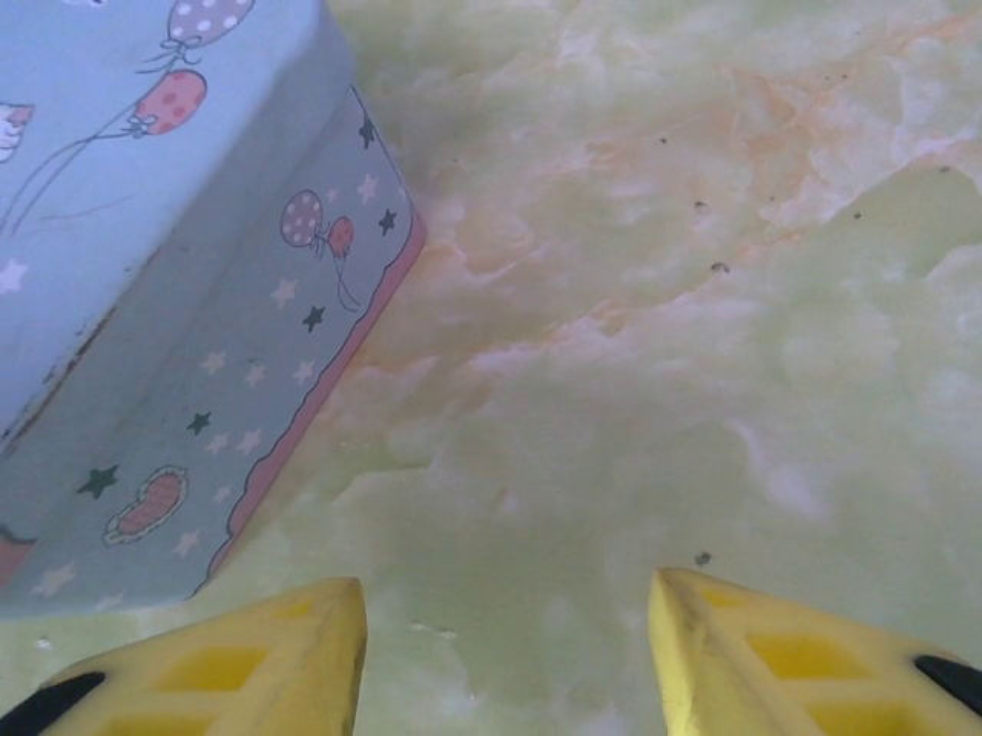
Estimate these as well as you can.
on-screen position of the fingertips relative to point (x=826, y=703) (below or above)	above
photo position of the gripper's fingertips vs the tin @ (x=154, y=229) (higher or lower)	lower
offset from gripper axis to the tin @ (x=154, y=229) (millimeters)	54 to the left, 53 up
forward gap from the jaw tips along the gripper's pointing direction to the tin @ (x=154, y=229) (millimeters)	23
